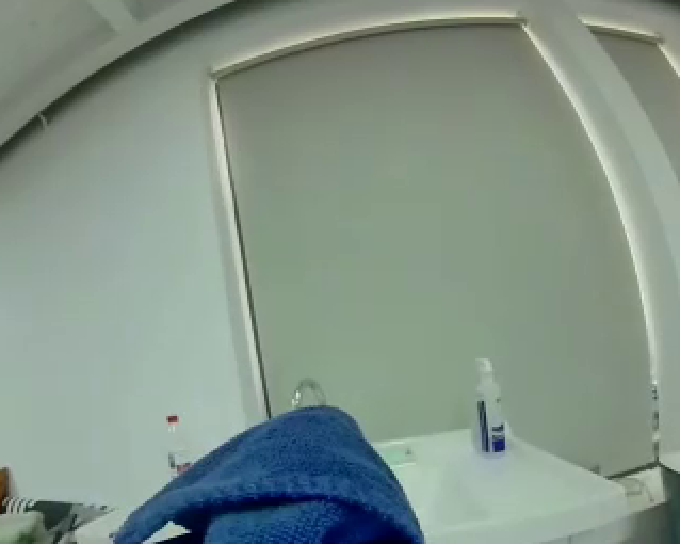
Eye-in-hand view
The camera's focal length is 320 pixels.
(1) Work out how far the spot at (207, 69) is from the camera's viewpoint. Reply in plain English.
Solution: Along the camera's viewing axis, the spot at (207, 69) is 56.0 inches out.
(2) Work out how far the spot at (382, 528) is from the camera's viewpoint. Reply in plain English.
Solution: Along the camera's viewing axis, the spot at (382, 528) is 2.8 inches out.
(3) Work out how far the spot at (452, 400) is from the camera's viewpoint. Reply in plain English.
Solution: Along the camera's viewing axis, the spot at (452, 400) is 40.4 inches out.
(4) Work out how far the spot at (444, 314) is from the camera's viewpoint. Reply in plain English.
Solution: Along the camera's viewing axis, the spot at (444, 314) is 43.5 inches out.
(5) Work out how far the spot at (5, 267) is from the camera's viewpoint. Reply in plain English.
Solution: Along the camera's viewing axis, the spot at (5, 267) is 46.2 inches out.
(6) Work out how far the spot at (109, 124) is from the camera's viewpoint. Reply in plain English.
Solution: Along the camera's viewing axis, the spot at (109, 124) is 52.0 inches out.
